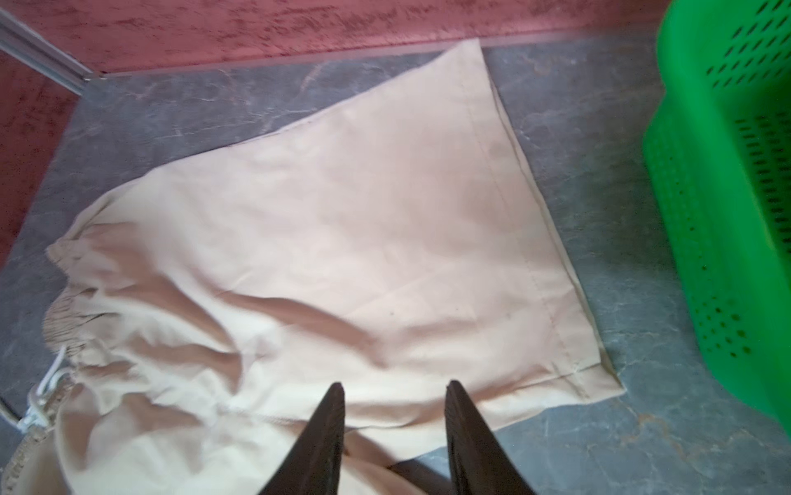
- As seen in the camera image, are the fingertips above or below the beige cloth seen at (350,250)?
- In the camera image, the fingertips are below the beige cloth seen at (350,250).
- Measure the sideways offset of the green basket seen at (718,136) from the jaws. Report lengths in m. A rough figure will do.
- Something like 0.15 meters right.
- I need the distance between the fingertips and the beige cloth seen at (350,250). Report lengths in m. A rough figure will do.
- The beige cloth is 0.18 meters away.
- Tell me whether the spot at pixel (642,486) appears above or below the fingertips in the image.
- The spot at pixel (642,486) appears below the fingertips in the image.
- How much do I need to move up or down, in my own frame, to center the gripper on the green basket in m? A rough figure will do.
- Around 0.07 meters up, I think.
